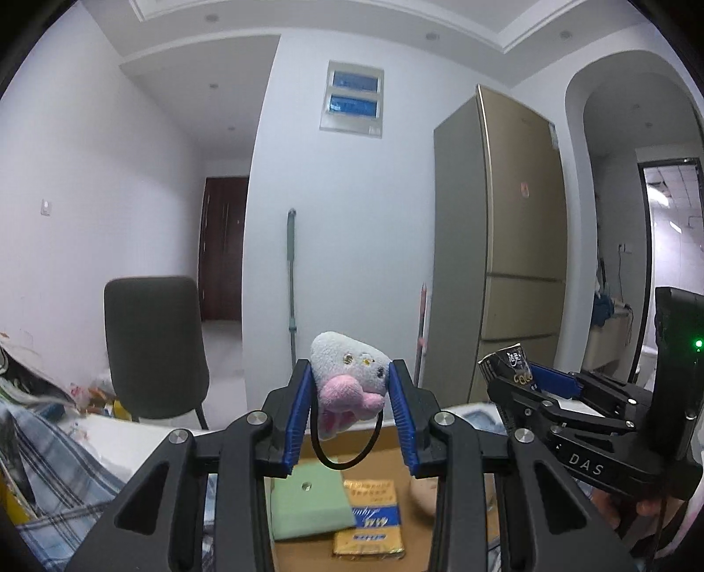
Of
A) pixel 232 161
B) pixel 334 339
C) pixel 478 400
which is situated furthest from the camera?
pixel 232 161

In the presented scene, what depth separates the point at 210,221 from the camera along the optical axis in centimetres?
349.6

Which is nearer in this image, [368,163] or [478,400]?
[478,400]

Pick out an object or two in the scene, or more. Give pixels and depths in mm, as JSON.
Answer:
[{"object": "open cardboard box", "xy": [382, 445], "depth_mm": 290}, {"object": "small grey-and-pink plush toy", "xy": [348, 383], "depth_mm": 113}, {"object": "green sponge", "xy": [308, 502], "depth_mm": 188}, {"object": "mop", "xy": [290, 273], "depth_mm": 1240}, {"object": "dark chair", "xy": [152, 347], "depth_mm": 703}, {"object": "gold fridge", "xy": [507, 246], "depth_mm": 893}]

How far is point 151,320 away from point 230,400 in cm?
129.2

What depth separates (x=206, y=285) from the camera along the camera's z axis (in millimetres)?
3592

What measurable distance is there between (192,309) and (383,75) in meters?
1.578

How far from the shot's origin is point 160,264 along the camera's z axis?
2389 mm

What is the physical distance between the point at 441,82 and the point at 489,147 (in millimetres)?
917

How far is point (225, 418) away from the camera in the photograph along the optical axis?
4.922 feet

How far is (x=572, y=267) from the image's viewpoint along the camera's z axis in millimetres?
1146

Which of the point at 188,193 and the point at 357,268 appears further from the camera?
the point at 188,193

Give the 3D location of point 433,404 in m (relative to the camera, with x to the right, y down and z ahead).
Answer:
(0.029, 0.038, 0.088)

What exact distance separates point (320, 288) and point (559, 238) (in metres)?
1.172

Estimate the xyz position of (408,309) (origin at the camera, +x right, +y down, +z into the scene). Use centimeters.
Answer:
(29.4, 6.2, 139.0)

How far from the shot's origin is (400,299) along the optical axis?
1.375m

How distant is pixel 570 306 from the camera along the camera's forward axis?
3.793ft

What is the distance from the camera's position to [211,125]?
232.1cm
